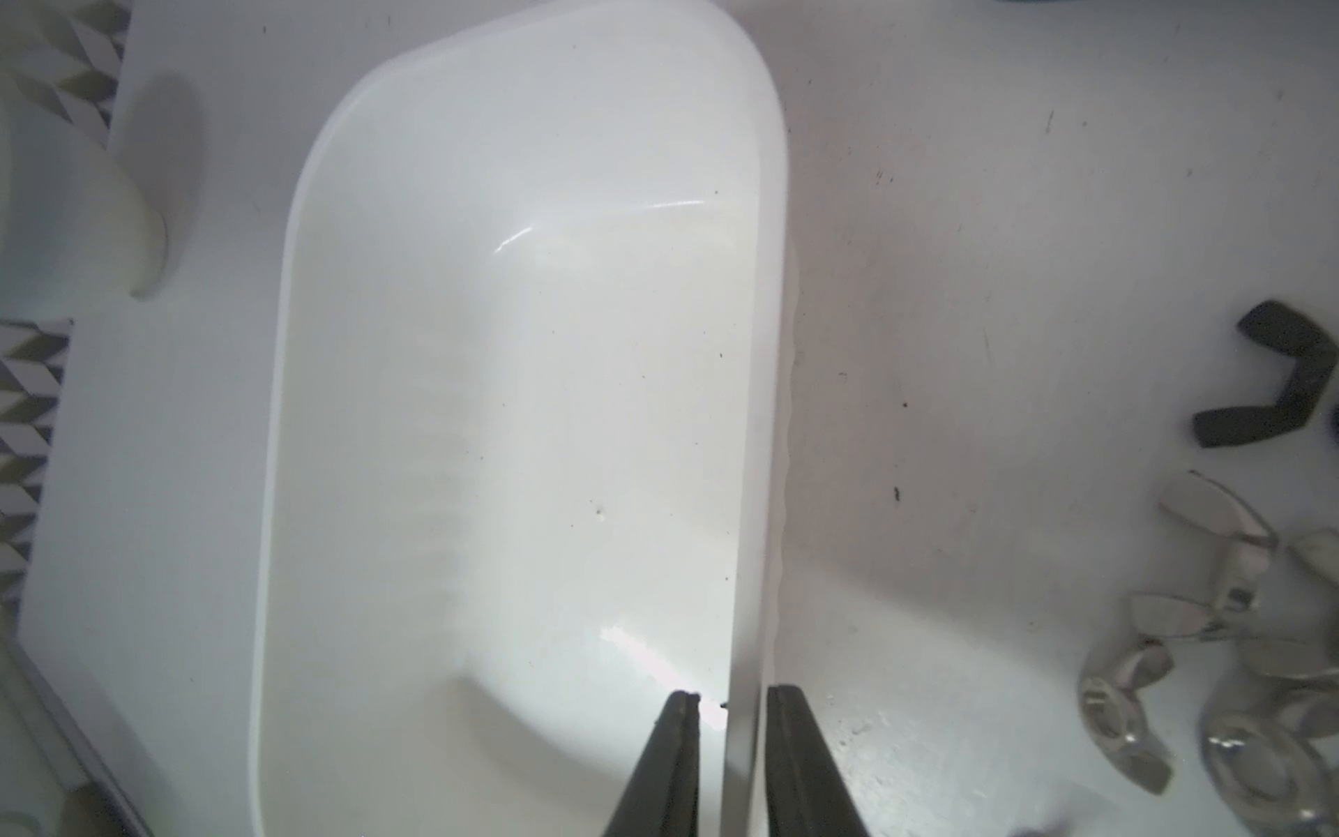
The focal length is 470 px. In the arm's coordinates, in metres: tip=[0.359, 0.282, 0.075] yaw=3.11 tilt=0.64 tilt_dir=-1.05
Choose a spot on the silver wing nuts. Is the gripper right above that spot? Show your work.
Silver wing nuts: pixel (1224, 508)
Where the gripper would land: (762, 616)
Gap right in the image ≈ 0.109 m
Gap up in the image ≈ 0.035 m
Image right, in the arm's axes = (cos(yaw), sin(yaw)) = (cos(3.11), sin(3.11)) = (-1.000, 0.032)
Image up, in the arm's axes = (-sin(yaw), cos(yaw)) = (-0.032, -1.000)
Move = gap right × image right + gap up × image up = 0.109 × (-1.000, 0.032) + 0.035 × (-0.032, -1.000) = (-0.110, -0.032) m
Goal = tip + move = (0.359, 0.282) + (-0.110, -0.032) = (0.249, 0.250) m
Length of the move = √((-0.110)² + (-0.032)²) = 0.115 m
Lined up (within 0.02 m)? 0.115 ≥ 0.02, so no
